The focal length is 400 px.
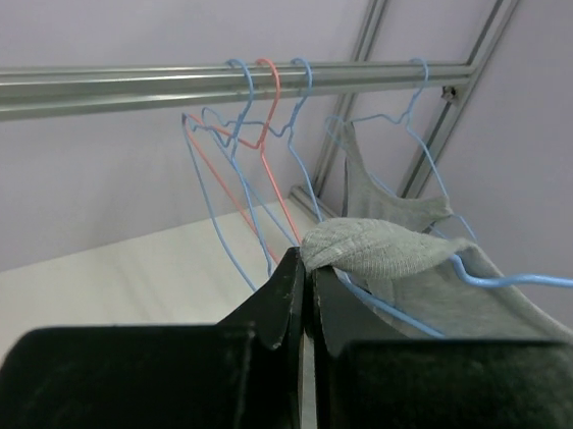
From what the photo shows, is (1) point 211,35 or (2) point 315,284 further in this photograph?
(1) point 211,35

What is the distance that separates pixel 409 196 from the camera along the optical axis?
2.689 ft

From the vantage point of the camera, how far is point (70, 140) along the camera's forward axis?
66.1 centimetres

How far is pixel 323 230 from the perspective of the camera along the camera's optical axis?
0.414 ft

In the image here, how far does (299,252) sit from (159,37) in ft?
2.022

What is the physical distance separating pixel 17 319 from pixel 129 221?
0.258 meters

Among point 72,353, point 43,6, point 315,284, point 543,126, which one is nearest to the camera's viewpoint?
point 72,353

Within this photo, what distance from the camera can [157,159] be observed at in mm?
786

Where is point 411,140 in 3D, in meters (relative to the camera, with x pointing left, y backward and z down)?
(-0.276, -0.863, -0.164)

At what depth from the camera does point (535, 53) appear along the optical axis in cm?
60.0

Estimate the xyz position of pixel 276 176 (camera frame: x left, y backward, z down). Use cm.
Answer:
(2.4, -103.6, -9.8)

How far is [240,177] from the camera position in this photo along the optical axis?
952 millimetres

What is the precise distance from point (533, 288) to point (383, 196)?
32.7 cm

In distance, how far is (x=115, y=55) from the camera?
24.31 inches

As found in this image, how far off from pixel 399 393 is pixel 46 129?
2.379ft

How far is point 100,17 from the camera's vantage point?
0.571m

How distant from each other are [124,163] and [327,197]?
0.575m

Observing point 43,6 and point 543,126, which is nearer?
point 43,6

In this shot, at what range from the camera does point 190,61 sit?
69.5 centimetres

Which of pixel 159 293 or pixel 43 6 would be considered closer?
pixel 43 6

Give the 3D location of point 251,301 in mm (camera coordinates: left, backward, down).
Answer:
(8, -96, 21)

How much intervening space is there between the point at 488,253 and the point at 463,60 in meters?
0.365

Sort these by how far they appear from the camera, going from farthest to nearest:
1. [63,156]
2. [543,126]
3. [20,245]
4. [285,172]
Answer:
[285,172]
[20,245]
[63,156]
[543,126]
